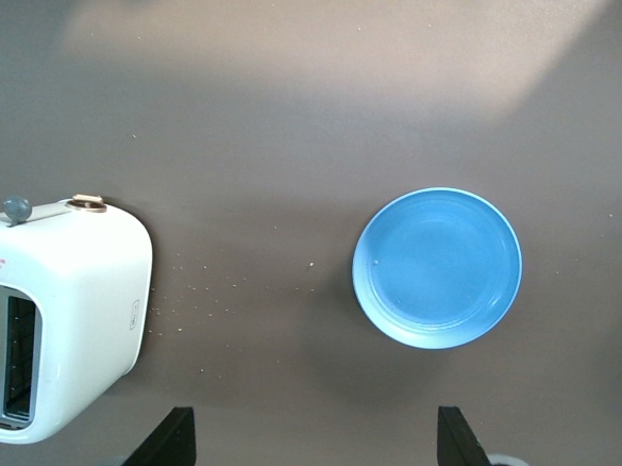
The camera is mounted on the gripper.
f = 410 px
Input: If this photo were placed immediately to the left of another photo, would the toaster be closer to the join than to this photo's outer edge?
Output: No.
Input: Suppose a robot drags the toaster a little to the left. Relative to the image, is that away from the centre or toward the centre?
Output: Away from the centre.
